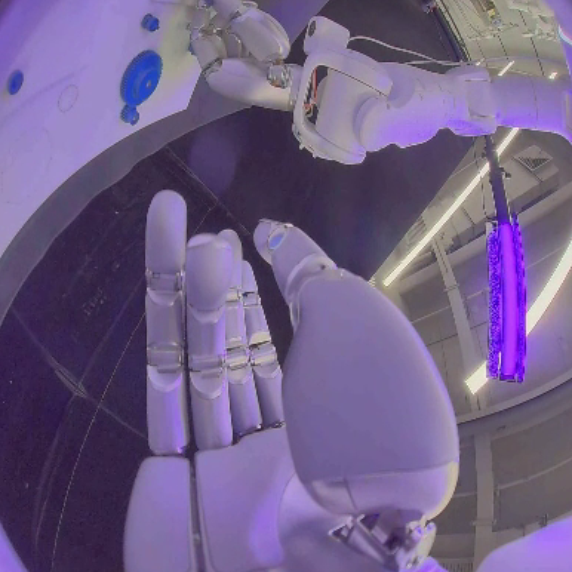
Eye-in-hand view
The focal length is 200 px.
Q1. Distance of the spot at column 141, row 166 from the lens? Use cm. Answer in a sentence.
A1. Measured from the camera, the spot at column 141, row 166 is 68.8 cm away.

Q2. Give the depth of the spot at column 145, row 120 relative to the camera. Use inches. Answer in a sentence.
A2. Seen from the camera, the spot at column 145, row 120 lies at a depth of 9.2 in.

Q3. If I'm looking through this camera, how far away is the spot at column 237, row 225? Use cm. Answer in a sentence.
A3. The depth of the spot at column 237, row 225 is 97.9 cm.

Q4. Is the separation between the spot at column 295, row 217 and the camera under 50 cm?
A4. no

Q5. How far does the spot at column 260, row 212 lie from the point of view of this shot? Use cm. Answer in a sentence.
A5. Looking through the camera, the spot at column 260, row 212 is about 102.1 cm away.

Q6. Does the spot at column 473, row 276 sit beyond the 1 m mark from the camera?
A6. yes

